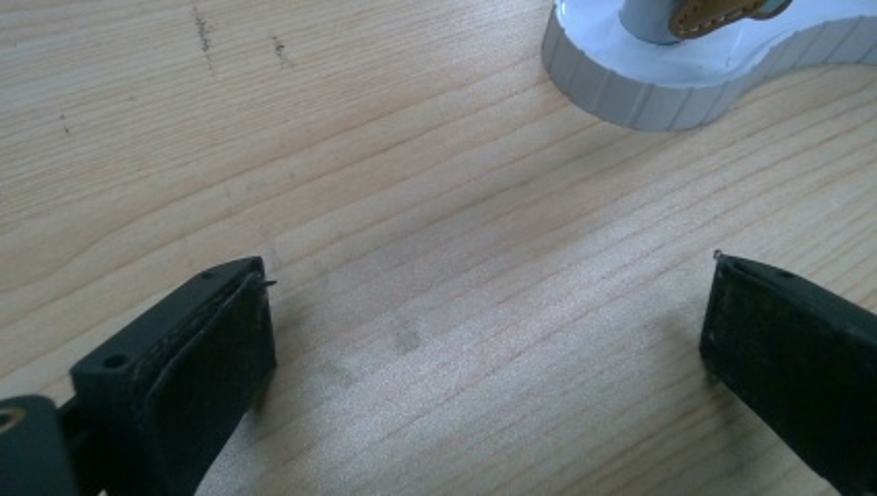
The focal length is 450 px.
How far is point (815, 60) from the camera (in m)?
0.132
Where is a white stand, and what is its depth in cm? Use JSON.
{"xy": [652, 87], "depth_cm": 11.2}
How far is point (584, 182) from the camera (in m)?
0.115
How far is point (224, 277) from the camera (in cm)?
7.3
